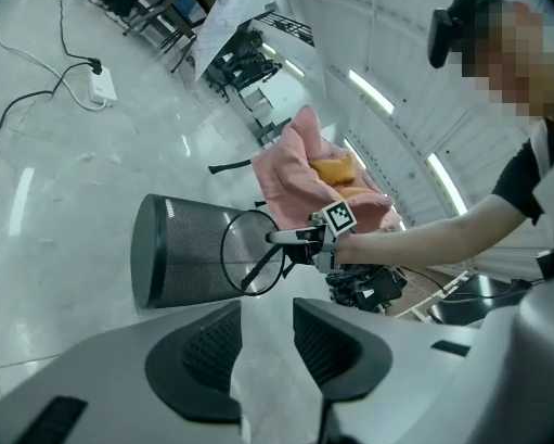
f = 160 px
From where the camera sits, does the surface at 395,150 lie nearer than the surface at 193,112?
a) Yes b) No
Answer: b)
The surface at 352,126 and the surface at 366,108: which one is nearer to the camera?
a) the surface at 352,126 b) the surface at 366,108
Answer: b)
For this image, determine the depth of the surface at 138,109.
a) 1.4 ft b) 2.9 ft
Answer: a)
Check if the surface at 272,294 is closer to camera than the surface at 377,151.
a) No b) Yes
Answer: b)
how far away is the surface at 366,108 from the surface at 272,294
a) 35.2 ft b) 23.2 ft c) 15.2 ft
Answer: c)
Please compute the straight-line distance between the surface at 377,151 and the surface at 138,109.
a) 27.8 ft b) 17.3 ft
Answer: b)
